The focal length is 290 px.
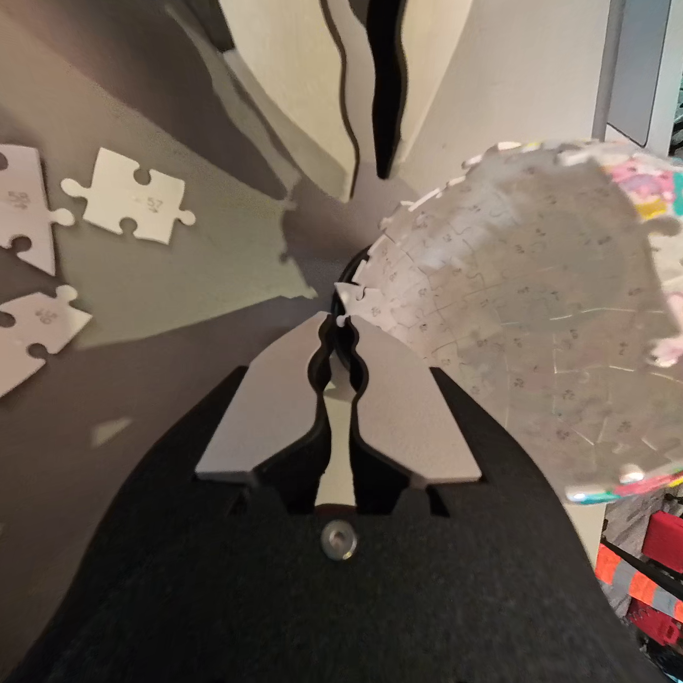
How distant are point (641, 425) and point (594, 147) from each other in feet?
0.22

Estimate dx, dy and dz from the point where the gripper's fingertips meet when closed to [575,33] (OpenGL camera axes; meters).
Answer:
(0.183, 0.230, -0.081)

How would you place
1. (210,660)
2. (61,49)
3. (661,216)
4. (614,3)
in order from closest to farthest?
1. (210,660)
2. (661,216)
3. (61,49)
4. (614,3)

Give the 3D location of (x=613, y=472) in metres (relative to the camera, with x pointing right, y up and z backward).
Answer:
(0.067, -0.033, -0.071)

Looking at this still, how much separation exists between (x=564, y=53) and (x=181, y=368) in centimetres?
35.1

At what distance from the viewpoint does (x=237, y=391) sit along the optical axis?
0.08m

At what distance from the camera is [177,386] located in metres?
0.13

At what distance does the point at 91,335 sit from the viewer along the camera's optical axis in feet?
0.36

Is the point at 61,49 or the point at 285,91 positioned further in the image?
the point at 61,49

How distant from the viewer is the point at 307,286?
0.491 feet

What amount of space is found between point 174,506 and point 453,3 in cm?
13.2

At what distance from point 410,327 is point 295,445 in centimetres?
6.0

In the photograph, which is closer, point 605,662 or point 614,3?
point 605,662

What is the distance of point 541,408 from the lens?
0.255 feet

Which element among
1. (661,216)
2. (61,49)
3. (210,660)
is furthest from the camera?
(61,49)

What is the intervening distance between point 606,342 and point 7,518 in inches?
7.80

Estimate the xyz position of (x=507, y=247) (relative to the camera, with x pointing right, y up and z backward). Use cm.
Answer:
(4.7, 2.7, -8.0)

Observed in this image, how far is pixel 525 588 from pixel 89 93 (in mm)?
181

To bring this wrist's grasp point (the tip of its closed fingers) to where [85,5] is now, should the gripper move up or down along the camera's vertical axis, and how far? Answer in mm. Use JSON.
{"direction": "up", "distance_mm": 104}

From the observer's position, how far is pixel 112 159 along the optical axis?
10.4 centimetres

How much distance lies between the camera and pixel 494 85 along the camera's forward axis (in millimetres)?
191

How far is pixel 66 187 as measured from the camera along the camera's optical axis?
9.8 cm

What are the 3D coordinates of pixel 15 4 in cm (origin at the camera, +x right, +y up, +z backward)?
(-10.2, 10.6, -9.0)

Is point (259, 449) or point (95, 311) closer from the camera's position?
point (259, 449)

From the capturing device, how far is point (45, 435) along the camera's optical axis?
0.353ft

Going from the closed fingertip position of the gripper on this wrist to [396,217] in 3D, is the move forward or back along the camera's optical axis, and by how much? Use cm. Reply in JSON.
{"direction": "back", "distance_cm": 2.6}

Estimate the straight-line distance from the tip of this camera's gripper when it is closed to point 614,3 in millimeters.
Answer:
375
